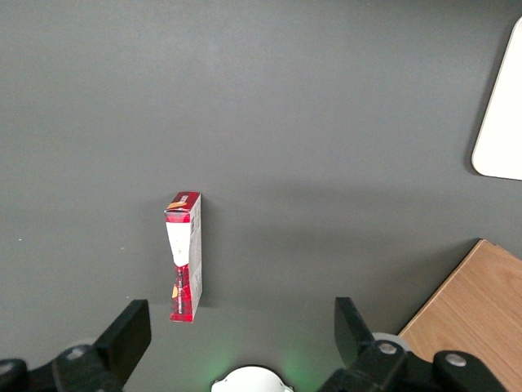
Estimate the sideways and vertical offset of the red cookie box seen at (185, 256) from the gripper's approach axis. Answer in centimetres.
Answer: left 11.3 cm, down 9.8 cm
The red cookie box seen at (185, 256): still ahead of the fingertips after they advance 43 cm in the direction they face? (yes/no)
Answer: no
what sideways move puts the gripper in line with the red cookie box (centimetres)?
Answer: left 11.3 cm
